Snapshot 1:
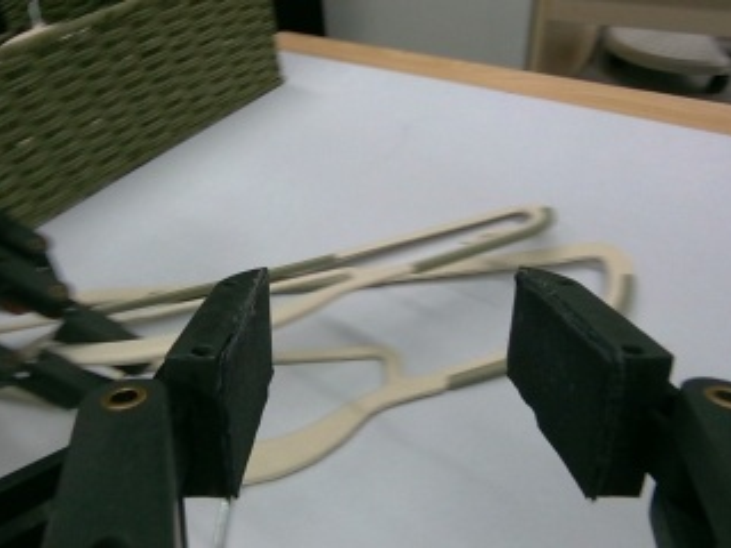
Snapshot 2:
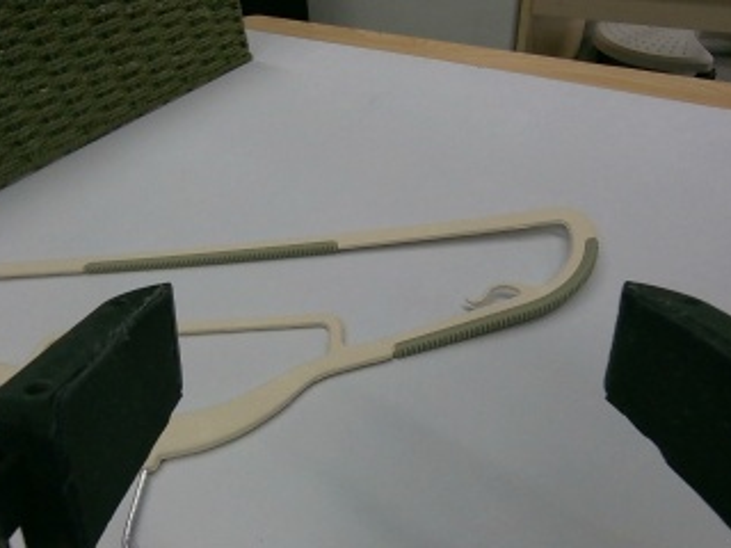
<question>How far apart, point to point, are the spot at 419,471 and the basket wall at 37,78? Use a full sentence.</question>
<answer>The real-world distance between the spot at 419,471 and the basket wall at 37,78 is approximately 374 mm.</answer>
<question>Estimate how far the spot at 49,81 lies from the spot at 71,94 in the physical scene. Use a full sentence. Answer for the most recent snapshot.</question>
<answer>Taking depth into account, the spot at 71,94 and the spot at 49,81 are 18 mm apart.</answer>
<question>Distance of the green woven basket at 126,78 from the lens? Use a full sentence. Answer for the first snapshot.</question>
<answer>As far as I can tell, the green woven basket at 126,78 is 384 mm from the camera.</answer>
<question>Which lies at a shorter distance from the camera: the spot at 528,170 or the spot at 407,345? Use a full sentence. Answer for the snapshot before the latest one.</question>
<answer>Measured from the camera, the closer of the spot at 528,170 and the spot at 407,345 is the spot at 407,345.</answer>
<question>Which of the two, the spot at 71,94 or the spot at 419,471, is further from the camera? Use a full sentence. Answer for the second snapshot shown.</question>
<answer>Between the spot at 71,94 and the spot at 419,471, the one lying at greater depth is the spot at 71,94.</answer>
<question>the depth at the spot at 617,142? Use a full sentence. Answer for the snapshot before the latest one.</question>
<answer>The image puts the spot at 617,142 at a depth of 375 mm.</answer>
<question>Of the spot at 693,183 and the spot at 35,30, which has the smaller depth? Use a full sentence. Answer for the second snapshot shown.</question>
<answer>Of the spot at 693,183 and the spot at 35,30, nearest the camera position is the spot at 693,183.</answer>
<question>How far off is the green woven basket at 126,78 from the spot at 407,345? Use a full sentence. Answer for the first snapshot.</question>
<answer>A string stretched from the spot at 407,345 to the green woven basket at 126,78 would measure 311 mm.</answer>
